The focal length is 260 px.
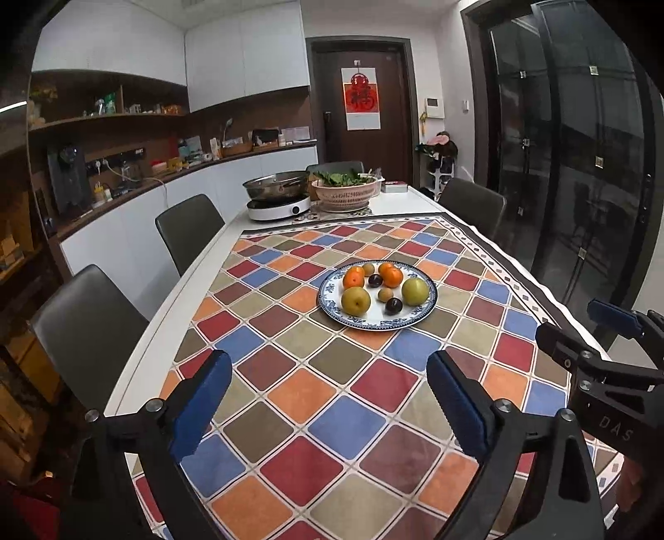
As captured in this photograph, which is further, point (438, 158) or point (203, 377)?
point (438, 158)

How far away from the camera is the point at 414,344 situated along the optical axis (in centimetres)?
35.7

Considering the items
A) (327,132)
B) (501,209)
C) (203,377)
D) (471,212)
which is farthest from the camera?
(327,132)

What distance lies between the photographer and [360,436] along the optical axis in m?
0.25

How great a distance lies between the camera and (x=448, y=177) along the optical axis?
1960 millimetres

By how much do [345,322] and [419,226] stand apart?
0.49 meters

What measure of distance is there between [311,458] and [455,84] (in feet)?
8.25

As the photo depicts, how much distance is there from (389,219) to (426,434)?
0.69 metres

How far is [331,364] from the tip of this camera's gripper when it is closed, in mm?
225

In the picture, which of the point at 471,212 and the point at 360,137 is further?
the point at 360,137

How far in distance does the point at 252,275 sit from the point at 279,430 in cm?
38.6

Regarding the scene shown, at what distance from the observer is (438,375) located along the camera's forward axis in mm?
100

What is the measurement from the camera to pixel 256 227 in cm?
87.0

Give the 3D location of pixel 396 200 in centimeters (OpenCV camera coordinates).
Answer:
(28.7, -35.2, 102.2)

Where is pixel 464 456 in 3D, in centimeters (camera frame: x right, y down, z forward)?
(14.7, 18.9, 20.1)

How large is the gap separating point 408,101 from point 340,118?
0.68 m

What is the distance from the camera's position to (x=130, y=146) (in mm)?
1182

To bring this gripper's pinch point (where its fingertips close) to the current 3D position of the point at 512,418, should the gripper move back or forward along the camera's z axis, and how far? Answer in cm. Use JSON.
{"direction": "back", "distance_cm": 7.2}

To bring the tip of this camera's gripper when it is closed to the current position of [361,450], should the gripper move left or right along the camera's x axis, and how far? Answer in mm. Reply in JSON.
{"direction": "right", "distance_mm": 35}

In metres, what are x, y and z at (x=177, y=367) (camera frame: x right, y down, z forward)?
(-0.247, 0.138, 0.348)

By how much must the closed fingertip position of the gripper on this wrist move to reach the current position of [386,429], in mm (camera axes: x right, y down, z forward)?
(66, 131, 119)

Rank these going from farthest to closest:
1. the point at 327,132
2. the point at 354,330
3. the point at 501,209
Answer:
the point at 327,132 → the point at 501,209 → the point at 354,330

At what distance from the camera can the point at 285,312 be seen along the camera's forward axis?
451 millimetres

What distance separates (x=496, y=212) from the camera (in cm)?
67.7

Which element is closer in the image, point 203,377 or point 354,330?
point 203,377

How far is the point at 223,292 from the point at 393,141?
2.34 m

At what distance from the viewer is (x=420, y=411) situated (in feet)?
0.86
